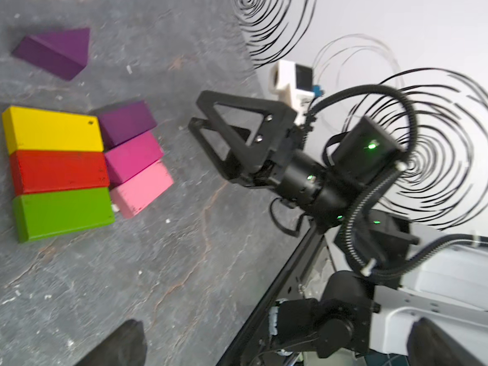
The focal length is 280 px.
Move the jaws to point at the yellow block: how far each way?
left by 17.6cm and up by 2.0cm
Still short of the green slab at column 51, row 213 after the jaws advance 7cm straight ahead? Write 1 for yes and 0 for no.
1
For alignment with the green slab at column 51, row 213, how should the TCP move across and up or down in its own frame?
left by 16.0cm and down by 2.7cm
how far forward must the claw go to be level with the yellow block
~13.6cm
